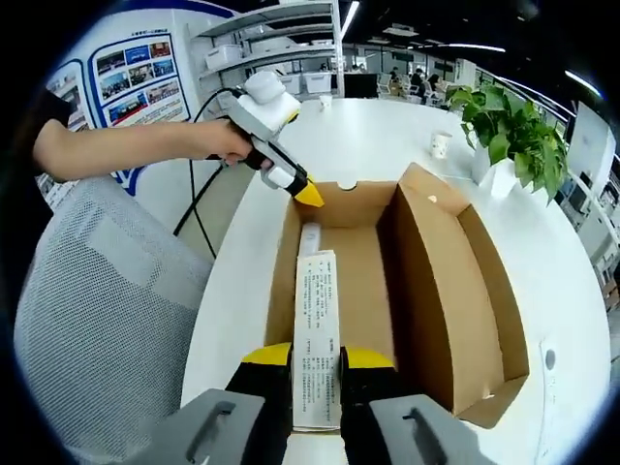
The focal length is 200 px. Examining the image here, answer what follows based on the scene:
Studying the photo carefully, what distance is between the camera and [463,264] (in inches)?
8.75

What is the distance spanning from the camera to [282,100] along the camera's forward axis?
17.5 cm

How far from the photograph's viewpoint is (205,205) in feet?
5.71

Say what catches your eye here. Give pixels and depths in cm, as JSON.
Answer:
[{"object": "shoe box", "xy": [426, 291], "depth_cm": 18.6}, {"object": "white carton", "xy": [316, 339], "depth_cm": 11.0}]

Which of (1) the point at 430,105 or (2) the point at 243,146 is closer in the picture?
(2) the point at 243,146

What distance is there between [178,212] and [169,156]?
1.75m

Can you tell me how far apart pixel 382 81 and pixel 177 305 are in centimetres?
575.0

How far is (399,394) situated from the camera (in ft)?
0.20

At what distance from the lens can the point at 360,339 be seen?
0.23m

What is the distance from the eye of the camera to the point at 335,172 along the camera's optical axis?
1.515 ft

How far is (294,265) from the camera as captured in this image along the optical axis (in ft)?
0.85

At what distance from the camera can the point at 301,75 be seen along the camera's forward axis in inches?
59.38

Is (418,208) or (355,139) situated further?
(355,139)

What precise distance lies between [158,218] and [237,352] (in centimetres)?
166.1

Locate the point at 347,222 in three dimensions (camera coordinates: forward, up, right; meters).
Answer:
(0.334, 0.046, 0.048)

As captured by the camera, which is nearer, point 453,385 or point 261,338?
point 453,385

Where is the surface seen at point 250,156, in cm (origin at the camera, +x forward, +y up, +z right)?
(22.3, 11.5, -8.3)

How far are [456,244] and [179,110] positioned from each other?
2.19 meters
